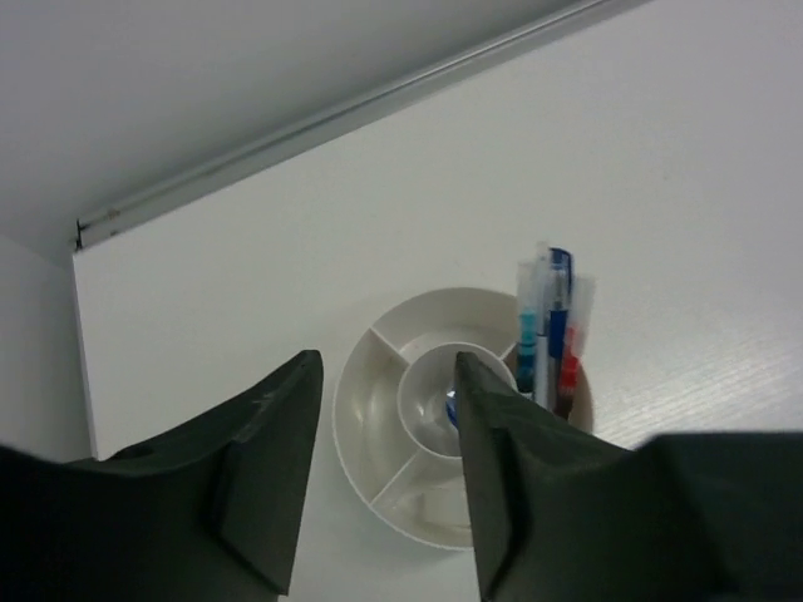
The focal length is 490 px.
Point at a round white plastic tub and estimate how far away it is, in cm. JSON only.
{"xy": [368, 404], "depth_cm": 31.6}
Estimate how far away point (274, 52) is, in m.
0.466
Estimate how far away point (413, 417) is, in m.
0.260
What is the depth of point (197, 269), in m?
0.452
